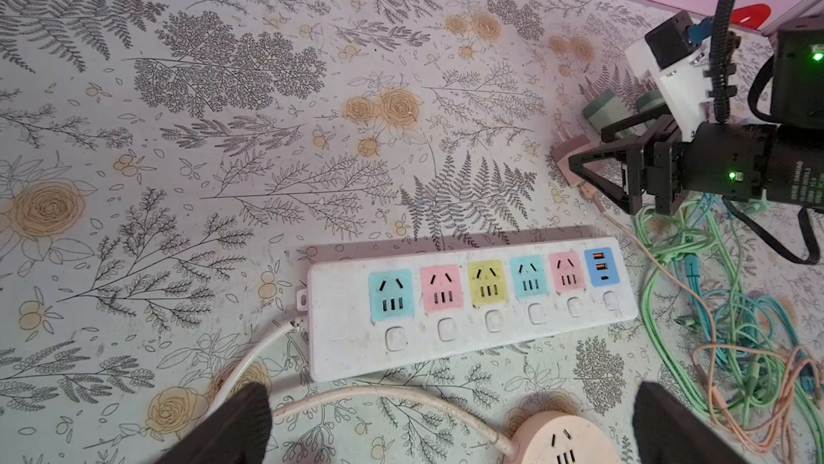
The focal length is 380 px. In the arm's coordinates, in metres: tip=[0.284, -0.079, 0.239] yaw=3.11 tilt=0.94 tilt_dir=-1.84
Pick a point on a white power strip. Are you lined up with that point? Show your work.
White power strip: at (401, 309)
Going straight down, the gripper lands at: (361, 388)
Offset right in the picture ~ 0.024 m
Offset up in the picture ~ 0.051 m
Picture right, in the arm's axes = (cos(yaw), sin(yaw)) = (cos(3.11), sin(3.11)) = (-1.000, 0.032)
Picture up, in the arm's axes = (-sin(yaw), cos(yaw)) = (-0.032, -1.000)
Move = offset right * picture right + offset up * picture up = 0.024 * (-1.000, 0.032) + 0.051 * (-0.032, -1.000) = (-0.026, -0.050) m
New position = tip + move = (0.284, -0.079) + (-0.026, -0.050) = (0.258, -0.129) m
Distance to move = sqrt((-0.026)**2 + (-0.050)**2) = 0.056 m
Lined up (within 0.02 m)? 0.056 >= 0.02, so no
